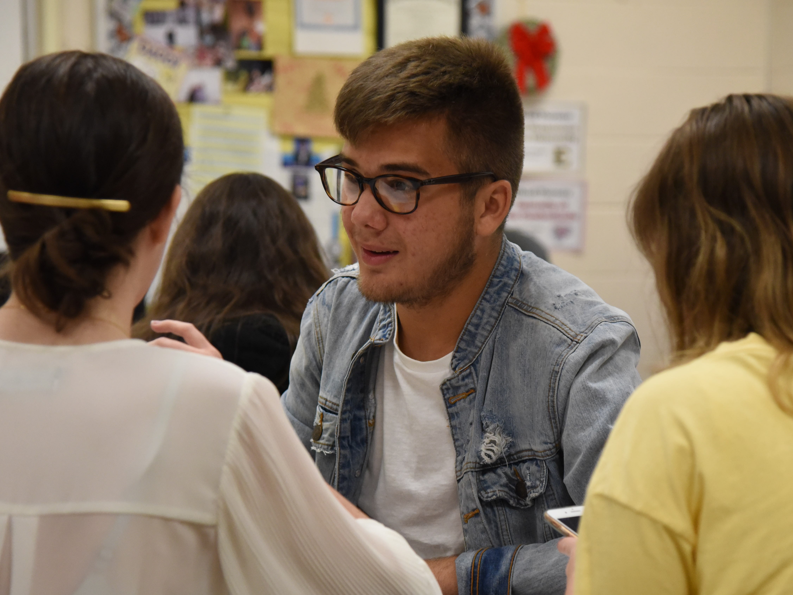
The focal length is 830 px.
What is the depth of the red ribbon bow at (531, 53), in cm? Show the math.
Endpoints: (514, 22), (526, 94)
Physical size ~ 28.1 cm
Size in the image = sqrt((526 - 514)**2 + (94 - 22)**2) = 73 px
Depth = focal length * physical size / size in the image = 830 * 28.1 / 73 = 319.5 cm
